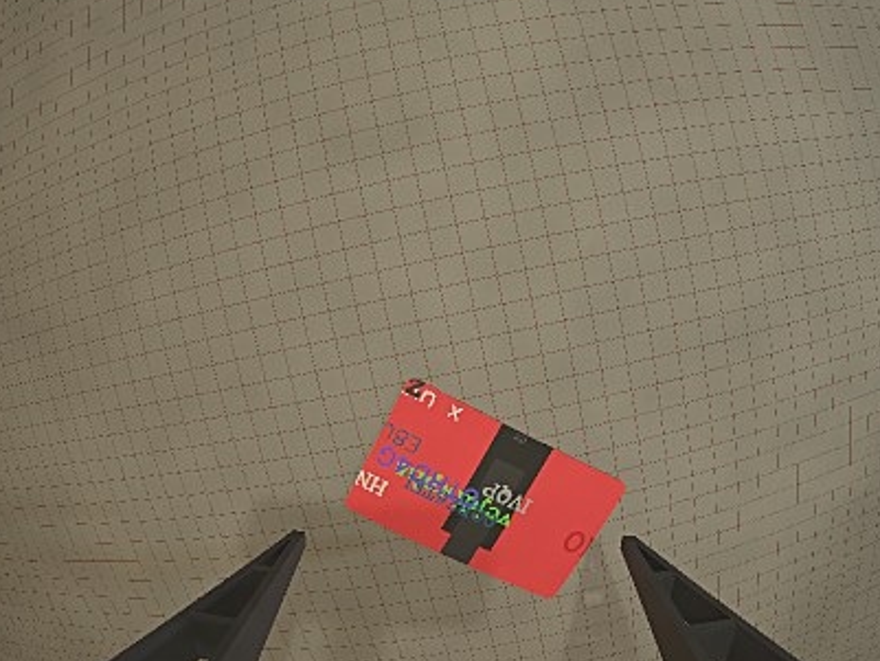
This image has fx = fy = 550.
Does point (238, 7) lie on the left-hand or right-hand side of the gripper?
Left.
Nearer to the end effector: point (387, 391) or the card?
The card.
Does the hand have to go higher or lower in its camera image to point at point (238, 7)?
Up.
